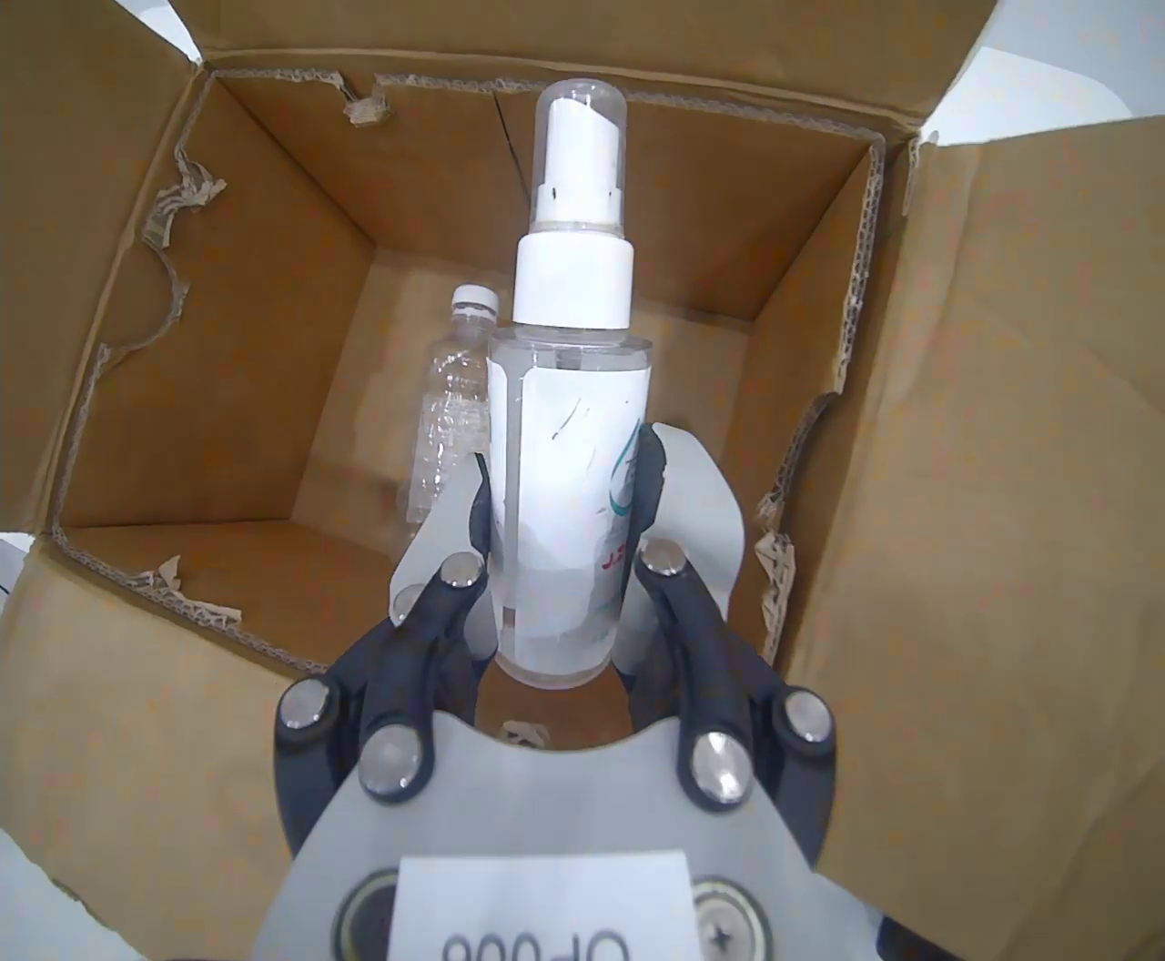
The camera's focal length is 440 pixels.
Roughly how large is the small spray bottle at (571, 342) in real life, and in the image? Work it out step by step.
Actual span ≈ 13.9 cm
Endpoints: (541, 687), (594, 81)
Span in the image = √((594 − 541)² + (687 − 81)²) = 608 px
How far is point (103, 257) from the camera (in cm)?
17.6
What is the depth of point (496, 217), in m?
0.245
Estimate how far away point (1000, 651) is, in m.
0.100
